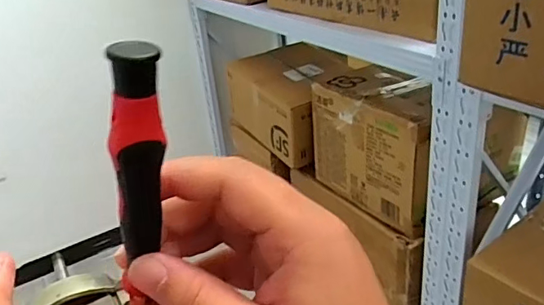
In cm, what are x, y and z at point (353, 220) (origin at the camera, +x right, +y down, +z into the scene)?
(20.8, 17.4, 127.5)

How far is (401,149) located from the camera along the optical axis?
1.083 meters

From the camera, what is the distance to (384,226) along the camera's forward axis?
119.9 centimetres

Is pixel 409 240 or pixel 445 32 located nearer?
pixel 445 32

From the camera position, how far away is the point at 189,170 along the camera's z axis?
0.604 ft

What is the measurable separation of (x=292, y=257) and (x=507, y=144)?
1.144m

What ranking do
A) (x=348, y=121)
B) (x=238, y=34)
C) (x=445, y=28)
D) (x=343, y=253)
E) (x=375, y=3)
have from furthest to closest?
1. (x=238, y=34)
2. (x=348, y=121)
3. (x=375, y=3)
4. (x=445, y=28)
5. (x=343, y=253)

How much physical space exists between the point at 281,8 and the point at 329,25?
182mm

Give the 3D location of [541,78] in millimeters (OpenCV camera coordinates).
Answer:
(351, -97, 652)

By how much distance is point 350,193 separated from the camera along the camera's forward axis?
129.3cm

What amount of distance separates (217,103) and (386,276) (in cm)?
101.6

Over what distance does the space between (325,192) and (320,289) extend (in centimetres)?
127.3

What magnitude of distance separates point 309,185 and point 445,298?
52.1 cm

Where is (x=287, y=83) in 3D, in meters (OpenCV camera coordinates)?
(0.047, -0.205, 1.482)

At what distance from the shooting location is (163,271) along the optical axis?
0.183 metres

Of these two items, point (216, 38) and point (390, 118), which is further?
point (216, 38)

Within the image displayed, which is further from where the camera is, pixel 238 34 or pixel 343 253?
pixel 238 34

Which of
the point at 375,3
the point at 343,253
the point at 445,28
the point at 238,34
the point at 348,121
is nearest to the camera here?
the point at 343,253

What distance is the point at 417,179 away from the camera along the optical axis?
1.077 m

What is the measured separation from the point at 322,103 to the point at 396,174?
29.4 cm

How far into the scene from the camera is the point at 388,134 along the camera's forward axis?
1102 millimetres

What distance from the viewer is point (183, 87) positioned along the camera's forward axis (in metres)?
1.844

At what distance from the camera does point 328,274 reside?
0.170m
